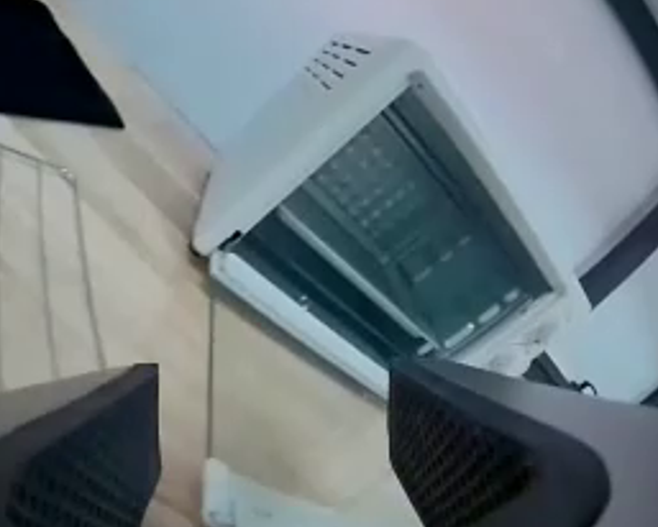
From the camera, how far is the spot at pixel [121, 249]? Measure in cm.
The depth is 26.7 cm.
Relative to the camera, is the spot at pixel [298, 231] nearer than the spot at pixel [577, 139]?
yes
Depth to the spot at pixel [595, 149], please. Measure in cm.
I'd estimate 98.8 cm.
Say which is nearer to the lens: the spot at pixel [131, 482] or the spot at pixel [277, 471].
The spot at pixel [131, 482] is nearer.
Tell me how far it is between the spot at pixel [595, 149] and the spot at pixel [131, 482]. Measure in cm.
I get 126.4 cm.
